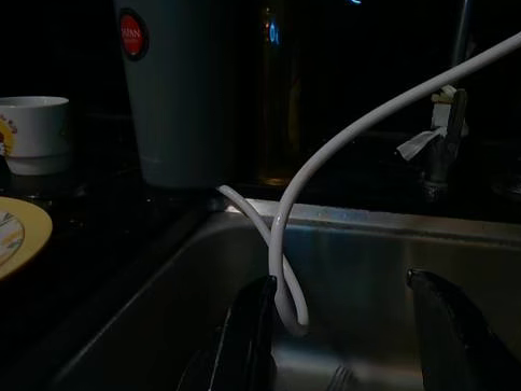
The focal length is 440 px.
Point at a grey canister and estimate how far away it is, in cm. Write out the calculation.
Pixel: (174, 14)
Edges: (127, 79), (234, 79)
Apparent size = 234 - 127 = 107 px
True size ≈ 10.7 cm
Depth = focal length · true size / apparent size = 440 · 10.7 / 107 = 44.0 cm
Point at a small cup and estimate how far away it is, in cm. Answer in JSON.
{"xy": [28, 124], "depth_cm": 47.5}
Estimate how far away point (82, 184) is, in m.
0.48
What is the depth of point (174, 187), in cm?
47.7
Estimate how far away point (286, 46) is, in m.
0.45
